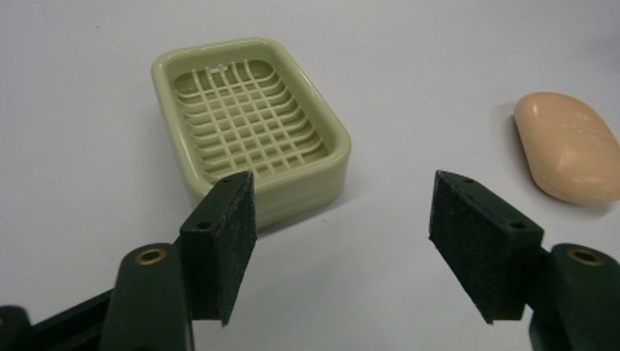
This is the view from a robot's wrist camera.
> In terms of depth, which comes first from the camera: the soap dish at pixel [252, 127] or pixel [180, 165]?
Pixel [180, 165]
> In this picture, how far from the camera is pixel [32, 309]?
Roughly 134 millimetres
> Tell me if pixel [370, 88] is beyond 200 millimetres from the camera.
Yes
> In terms of distance from the camera, does pixel [282, 32] exceed pixel [106, 174]?
Yes
> Using depth, how far is the soap dish at pixel [252, 127] from pixel [180, 165]?
Roughly 51 millimetres
> distance from camera to pixel [530, 48]?
Roughly 302 millimetres
